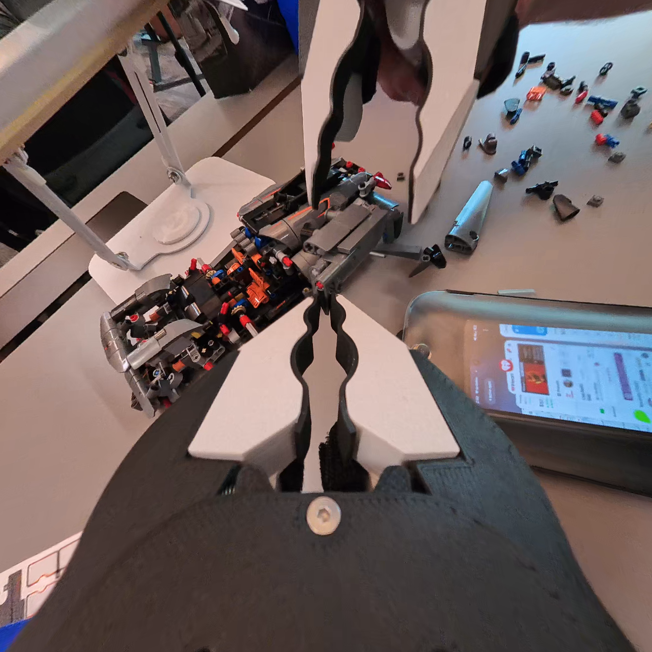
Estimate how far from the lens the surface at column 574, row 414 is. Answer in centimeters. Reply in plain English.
Measured from the camera, the surface at column 574, row 414 is 15.6 cm away.
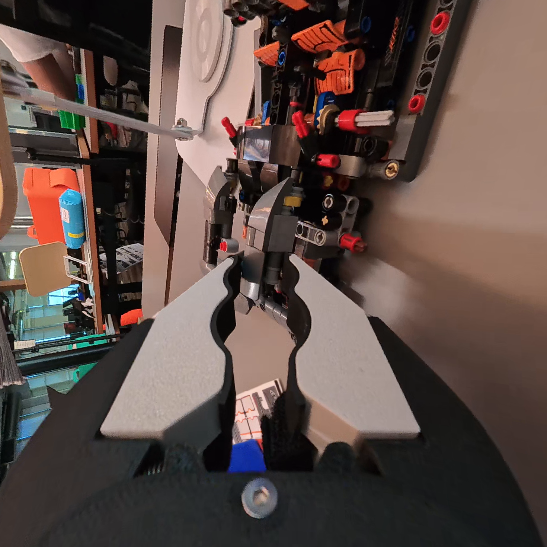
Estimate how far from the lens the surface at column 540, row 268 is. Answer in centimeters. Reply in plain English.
Measured from the camera, the surface at column 540, row 268 is 9.8 cm away.
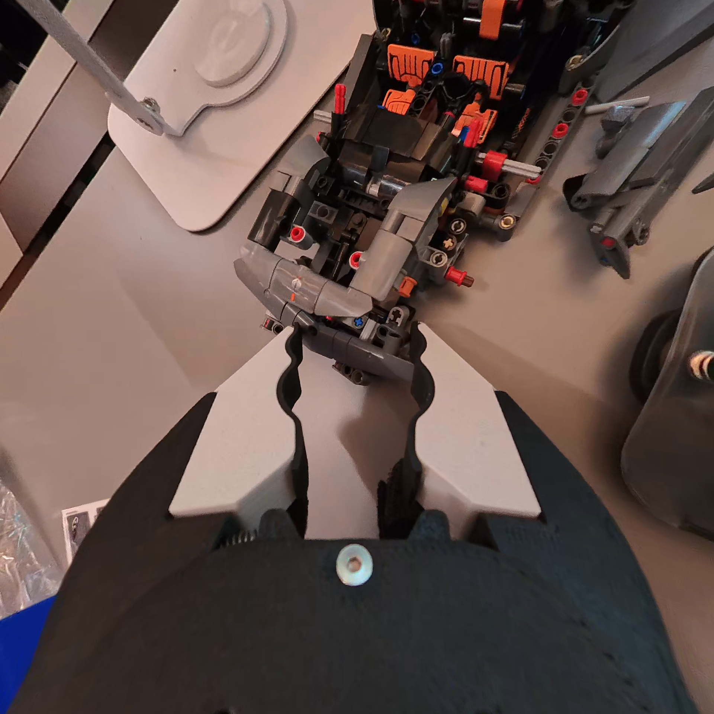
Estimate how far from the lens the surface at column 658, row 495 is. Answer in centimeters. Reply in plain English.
Measured from the camera, the surface at column 658, row 495 is 11.1 cm away.
